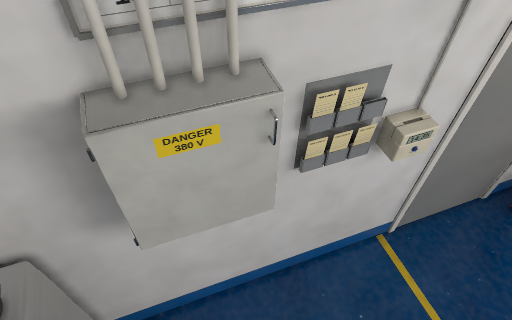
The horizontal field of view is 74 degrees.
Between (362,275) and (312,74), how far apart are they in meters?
1.588

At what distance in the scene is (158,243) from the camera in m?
1.181

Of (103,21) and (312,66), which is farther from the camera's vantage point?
(312,66)

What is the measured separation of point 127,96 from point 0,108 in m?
0.300

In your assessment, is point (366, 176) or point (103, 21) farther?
point (366, 176)

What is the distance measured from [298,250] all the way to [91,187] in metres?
1.365

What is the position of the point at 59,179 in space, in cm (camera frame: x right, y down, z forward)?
(-60.5, 6.0, 104.9)

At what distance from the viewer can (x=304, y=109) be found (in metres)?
1.210

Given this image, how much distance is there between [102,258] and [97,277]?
15.7 cm

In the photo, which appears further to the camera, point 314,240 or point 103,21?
point 314,240

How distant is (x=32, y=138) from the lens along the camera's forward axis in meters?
0.917

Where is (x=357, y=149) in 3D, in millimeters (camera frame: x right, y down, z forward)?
(427, -44, 1434)

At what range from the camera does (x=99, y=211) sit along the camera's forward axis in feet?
3.993

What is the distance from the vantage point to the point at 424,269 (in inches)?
88.23

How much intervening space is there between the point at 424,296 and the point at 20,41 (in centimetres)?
236.4

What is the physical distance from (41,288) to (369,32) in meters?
1.464

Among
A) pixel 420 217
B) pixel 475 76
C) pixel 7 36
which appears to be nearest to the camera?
pixel 7 36

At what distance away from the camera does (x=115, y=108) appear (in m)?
0.831

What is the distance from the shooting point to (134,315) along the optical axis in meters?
1.936

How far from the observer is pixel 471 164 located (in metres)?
2.103

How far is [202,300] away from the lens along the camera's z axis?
6.865 ft

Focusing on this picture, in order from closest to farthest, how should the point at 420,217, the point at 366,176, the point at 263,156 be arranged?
1. the point at 263,156
2. the point at 366,176
3. the point at 420,217

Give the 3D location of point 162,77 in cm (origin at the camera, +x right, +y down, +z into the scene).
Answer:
(-23.5, -20.7, 85.5)
